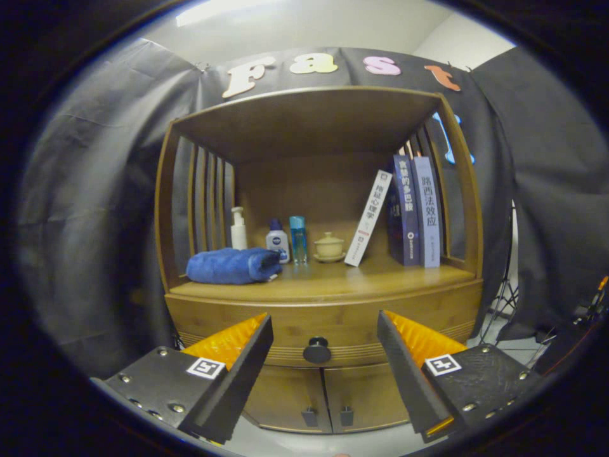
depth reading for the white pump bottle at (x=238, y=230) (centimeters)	55.3
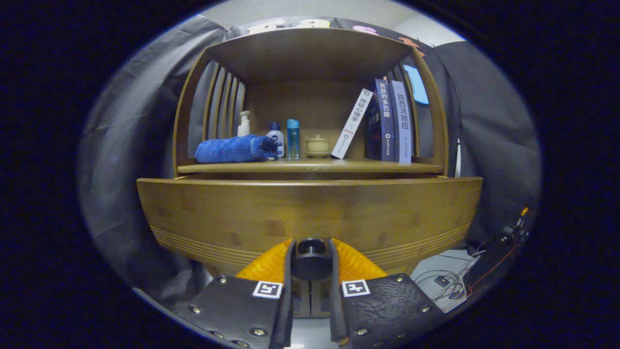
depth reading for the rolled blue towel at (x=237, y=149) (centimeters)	28.3
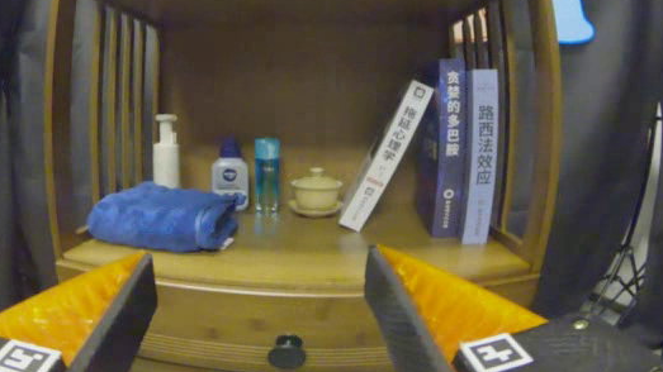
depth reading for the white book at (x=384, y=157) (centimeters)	57.4
